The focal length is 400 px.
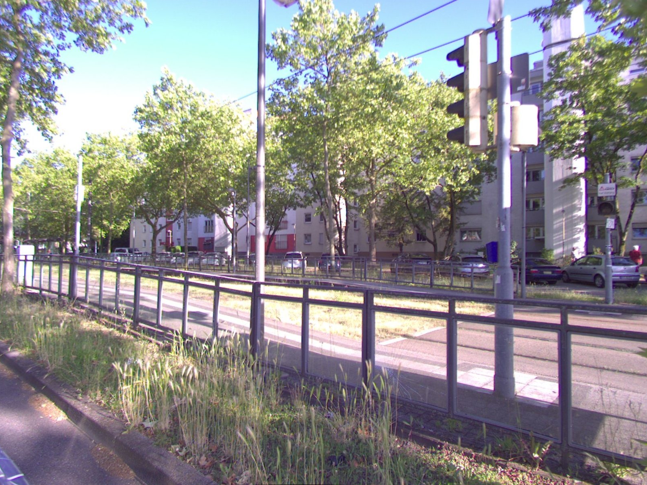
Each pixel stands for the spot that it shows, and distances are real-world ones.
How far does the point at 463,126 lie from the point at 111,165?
121 ft

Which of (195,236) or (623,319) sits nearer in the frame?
(623,319)

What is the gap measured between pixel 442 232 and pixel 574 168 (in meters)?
14.6

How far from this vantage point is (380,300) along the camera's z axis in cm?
1190

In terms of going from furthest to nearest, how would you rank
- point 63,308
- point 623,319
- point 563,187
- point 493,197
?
point 493,197, point 563,187, point 623,319, point 63,308

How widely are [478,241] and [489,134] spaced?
134ft

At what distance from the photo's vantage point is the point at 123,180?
34773 mm

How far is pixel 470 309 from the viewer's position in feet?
32.5

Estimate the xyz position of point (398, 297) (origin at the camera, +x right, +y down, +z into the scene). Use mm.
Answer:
(2292, 1665, 12669)

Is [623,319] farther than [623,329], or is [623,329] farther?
[623,319]

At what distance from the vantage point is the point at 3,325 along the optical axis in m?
6.37

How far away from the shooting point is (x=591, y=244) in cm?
3701

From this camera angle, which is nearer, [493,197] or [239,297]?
[239,297]

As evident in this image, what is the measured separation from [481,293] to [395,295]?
9.73 feet

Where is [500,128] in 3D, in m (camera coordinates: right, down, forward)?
(1.75, -1.10, 4.09)

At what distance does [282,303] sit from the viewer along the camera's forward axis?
35.6 feet

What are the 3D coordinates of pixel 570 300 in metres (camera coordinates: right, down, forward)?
(7.11, 1.61, 12.05)

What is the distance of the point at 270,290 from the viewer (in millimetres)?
14661

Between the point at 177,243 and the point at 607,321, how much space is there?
6981 cm

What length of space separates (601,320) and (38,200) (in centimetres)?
5119

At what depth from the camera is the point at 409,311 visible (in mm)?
9527

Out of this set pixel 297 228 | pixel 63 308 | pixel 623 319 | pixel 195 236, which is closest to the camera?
pixel 63 308

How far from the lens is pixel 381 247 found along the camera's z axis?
48261 millimetres
